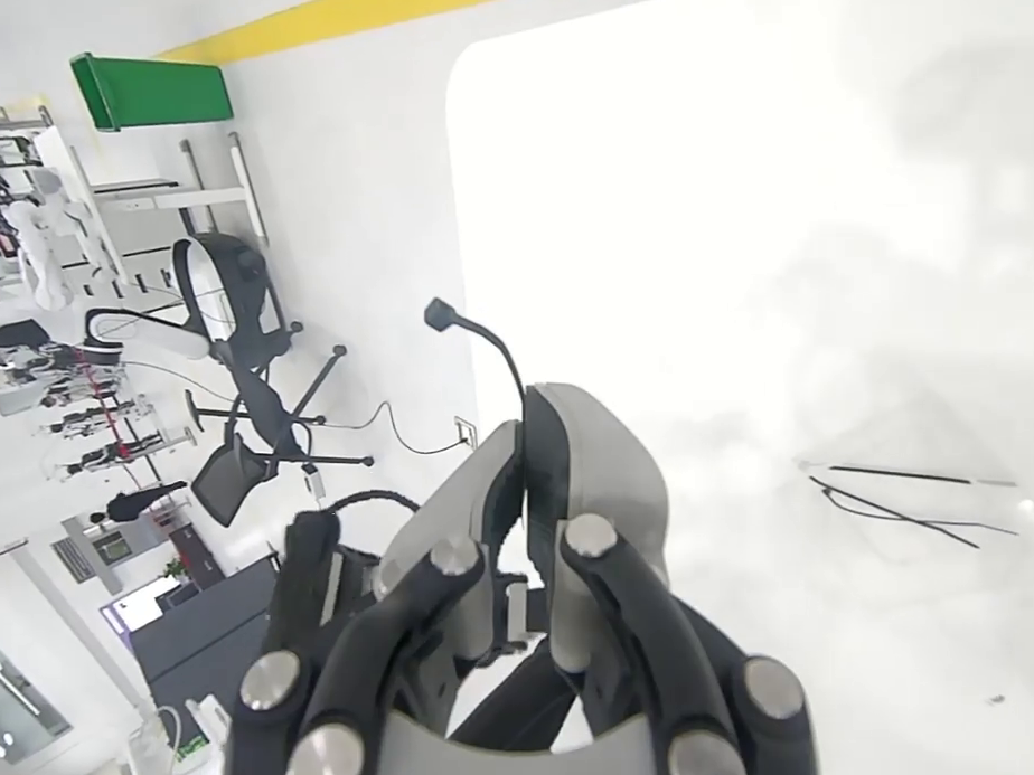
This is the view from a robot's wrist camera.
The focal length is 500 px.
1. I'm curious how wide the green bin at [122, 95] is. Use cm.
Something like 23.4 centimetres.
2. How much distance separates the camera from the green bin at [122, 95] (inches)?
Its depth is about 73.8 inches.
